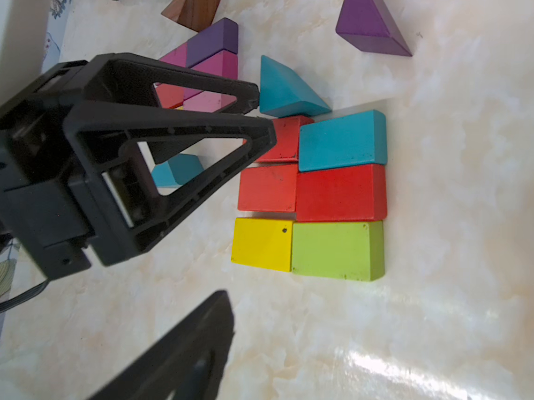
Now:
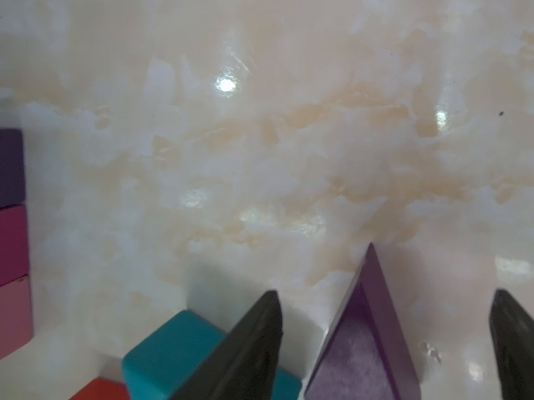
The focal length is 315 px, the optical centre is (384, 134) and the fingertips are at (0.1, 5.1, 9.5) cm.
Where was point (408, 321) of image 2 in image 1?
[402, 22]
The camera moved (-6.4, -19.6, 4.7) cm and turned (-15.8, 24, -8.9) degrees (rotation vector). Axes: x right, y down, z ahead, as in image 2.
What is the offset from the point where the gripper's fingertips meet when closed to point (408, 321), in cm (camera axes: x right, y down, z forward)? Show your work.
Match in image 1: (402, 22)
Lens distortion: small
With the camera's turn undone = (402, 22) rotated by (15.8, -24, 8.9) degrees = (286, -108)
Parallax in y = -108 - 321 = -429 px
Pixels from centre = -108 - 134 = -242 px
Depth = (focal length · move down - pixels from centre · move ahead) / parallax = (315 · (-19.6) - (-242) · 4.7) / (-429) = (-6174 - (-1137.4)) / (-429) = -5036.6 / (-429) = 11.7 cm
Right of the camera ≈ 0.9 cm
Down from the camera ≈ 6.5 cm
Offset = (right, down, depth) - fingertips = (0.9, 6.5, 11.7) - (0.1, 5.1, 9.5) = (0.8, 1.4, 2.2) cm
Between the fingers? no
